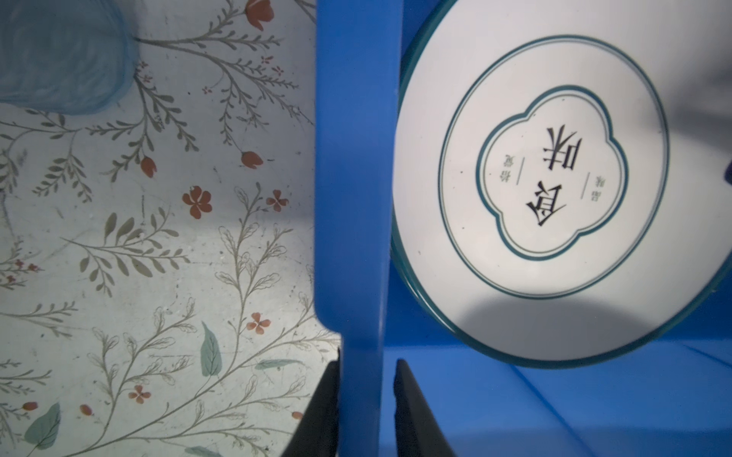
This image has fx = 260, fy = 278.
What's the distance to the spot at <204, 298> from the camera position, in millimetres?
~162 mm

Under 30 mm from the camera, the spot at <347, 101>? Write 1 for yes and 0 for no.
0

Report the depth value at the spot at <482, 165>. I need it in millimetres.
~138 mm

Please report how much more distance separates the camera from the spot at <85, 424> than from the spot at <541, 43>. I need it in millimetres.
~39 mm

